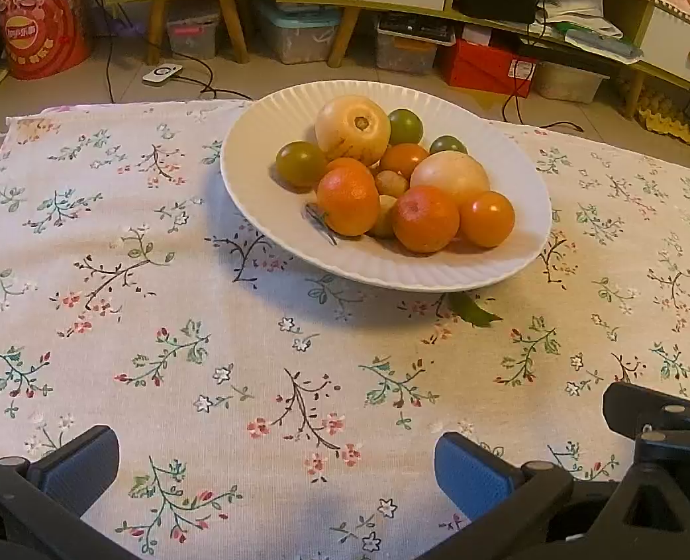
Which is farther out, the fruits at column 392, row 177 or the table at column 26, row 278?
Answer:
The fruits.
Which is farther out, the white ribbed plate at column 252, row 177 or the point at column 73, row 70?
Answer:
The point at column 73, row 70.
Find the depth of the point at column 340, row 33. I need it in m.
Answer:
Approximately 1.070 metres.
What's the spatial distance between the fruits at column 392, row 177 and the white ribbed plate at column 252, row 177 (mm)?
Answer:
Approximately 88 millimetres.
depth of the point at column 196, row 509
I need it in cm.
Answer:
Approximately 19.1 centimetres.
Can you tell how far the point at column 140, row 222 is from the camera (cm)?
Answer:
Approximately 28.4 centimetres.
